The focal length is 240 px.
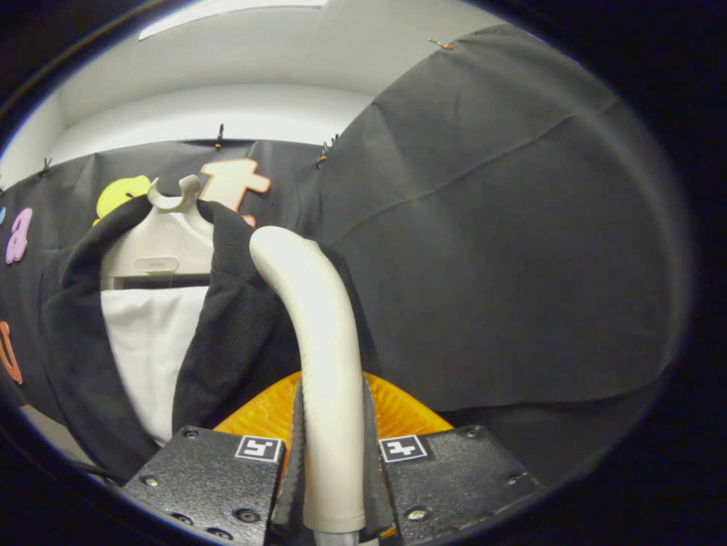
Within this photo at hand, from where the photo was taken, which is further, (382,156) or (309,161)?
(309,161)

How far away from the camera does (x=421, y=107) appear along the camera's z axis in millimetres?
336

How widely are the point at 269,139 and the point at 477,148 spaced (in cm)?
70.3

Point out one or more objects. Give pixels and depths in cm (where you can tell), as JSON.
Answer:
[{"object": "white shirt", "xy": [152, 341], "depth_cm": 13.6}, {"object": "pale plastic hanger", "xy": [164, 243]}, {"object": "black jacket", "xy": [73, 341]}, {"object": "garment steamer", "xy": [319, 341], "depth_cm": 10.5}]

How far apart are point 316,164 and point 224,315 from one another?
29.30 inches

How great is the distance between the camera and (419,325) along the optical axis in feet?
1.147

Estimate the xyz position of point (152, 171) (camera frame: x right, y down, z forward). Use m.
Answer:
(-0.592, -0.344, 0.434)

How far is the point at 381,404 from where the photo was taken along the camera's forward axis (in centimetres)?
9.8

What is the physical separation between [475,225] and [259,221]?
0.551m

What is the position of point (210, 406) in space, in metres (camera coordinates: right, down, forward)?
(-0.109, 0.114, 0.127)

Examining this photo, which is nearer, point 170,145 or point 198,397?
point 198,397

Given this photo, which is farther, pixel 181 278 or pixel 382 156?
pixel 382 156

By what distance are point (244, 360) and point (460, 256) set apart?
280 millimetres

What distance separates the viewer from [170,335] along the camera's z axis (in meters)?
0.145

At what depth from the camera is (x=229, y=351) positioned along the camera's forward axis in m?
0.147

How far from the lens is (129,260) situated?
0.493 ft

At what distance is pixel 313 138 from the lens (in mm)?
753

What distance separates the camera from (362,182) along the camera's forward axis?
49.5 cm
